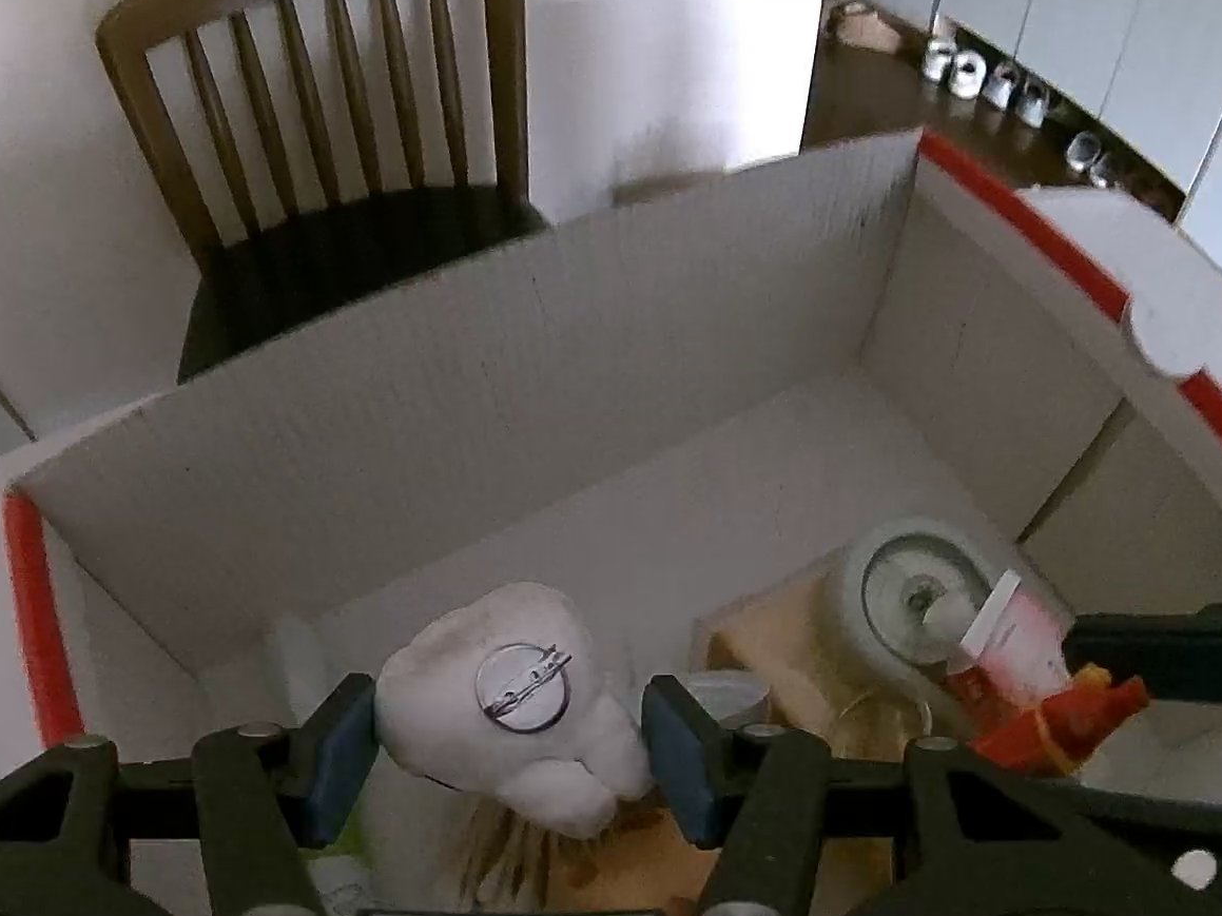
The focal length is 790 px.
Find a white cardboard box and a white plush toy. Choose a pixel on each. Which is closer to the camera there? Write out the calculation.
White cardboard box: at (520, 350), depth ≈ 20.1 cm
White plush toy: at (520, 708), depth ≈ 14.1 cm
Compare the depths: 14.1 < 20.1
Answer: white plush toy
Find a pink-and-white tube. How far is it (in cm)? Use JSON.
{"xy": [1010, 645], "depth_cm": 15.3}
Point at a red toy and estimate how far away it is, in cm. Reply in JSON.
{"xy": [1058, 724], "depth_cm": 11.5}
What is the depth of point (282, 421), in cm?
17.9
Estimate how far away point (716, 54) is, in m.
0.973
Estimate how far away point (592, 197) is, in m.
1.121
